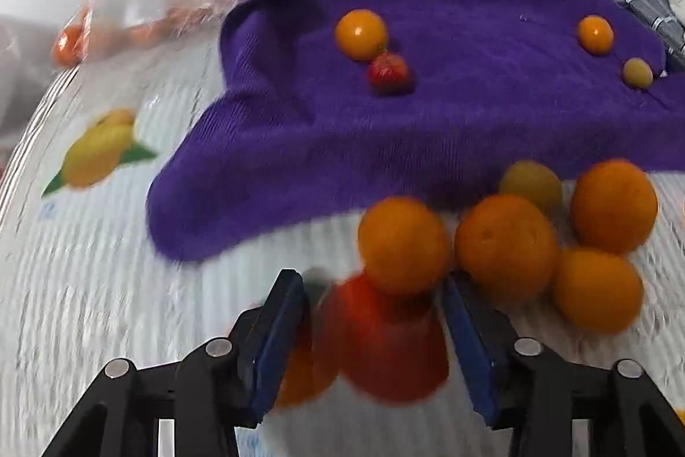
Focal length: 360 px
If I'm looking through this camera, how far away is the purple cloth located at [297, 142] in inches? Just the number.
4.9
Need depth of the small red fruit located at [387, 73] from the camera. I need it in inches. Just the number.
7.1
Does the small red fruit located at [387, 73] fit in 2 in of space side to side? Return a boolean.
True
